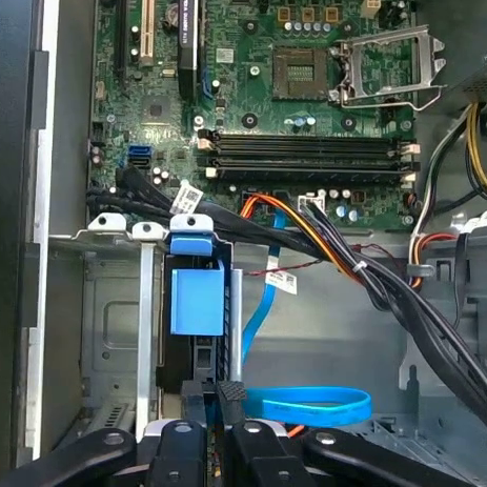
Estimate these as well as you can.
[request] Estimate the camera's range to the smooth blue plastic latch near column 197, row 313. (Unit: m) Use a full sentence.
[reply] Relative to the camera, the smooth blue plastic latch near column 197, row 313 sits at a depth of 0.167 m.
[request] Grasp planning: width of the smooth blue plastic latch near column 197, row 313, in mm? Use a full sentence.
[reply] To grasp the smooth blue plastic latch near column 197, row 313, the gripper must open about 21 mm.
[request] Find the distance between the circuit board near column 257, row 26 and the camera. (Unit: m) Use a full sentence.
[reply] The depth of the circuit board near column 257, row 26 is 0.321 m.
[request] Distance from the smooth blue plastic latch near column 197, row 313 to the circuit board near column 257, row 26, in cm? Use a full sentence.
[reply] The distance separating the circuit board near column 257, row 26 and the smooth blue plastic latch near column 197, row 313 is roughly 25.4 cm.
